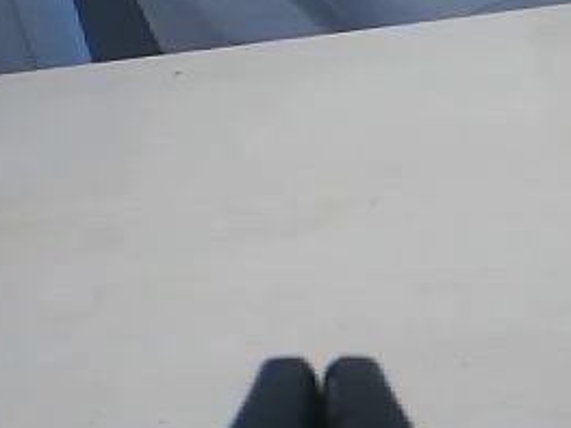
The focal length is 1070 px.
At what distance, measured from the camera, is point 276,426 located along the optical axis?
0.099 metres

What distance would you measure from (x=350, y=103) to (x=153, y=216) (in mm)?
138

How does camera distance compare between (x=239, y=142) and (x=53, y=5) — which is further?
(x=53, y=5)

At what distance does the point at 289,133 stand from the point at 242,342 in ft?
0.573

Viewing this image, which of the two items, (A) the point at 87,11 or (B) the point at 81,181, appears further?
(A) the point at 87,11

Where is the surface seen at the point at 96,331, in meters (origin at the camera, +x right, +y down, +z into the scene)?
(-0.082, 0.050, 0.470)

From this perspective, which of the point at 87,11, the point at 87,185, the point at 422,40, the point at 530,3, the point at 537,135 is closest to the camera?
the point at 537,135

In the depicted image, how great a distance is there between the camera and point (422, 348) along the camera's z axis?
0.420 metres

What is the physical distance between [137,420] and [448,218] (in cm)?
16.9

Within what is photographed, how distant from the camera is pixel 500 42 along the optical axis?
2.086 feet

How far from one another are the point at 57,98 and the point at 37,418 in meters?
0.302

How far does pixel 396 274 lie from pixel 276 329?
5.8 cm

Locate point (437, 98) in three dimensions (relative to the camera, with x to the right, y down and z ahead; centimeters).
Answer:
(8.5, -6.4, 59.0)

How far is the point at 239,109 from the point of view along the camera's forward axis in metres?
0.625

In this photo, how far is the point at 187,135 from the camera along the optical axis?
0.608m

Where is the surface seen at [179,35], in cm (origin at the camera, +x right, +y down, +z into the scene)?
(-10.1, -16.9, 100.6)

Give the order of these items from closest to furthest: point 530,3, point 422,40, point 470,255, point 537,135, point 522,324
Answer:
1. point 522,324
2. point 470,255
3. point 537,135
4. point 422,40
5. point 530,3

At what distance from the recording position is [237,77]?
66.3 centimetres

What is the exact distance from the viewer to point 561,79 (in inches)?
22.95

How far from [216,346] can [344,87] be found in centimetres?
22.9

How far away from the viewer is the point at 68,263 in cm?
51.8

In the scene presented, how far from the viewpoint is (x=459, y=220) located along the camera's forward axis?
48.8cm

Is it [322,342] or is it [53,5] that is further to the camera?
[53,5]
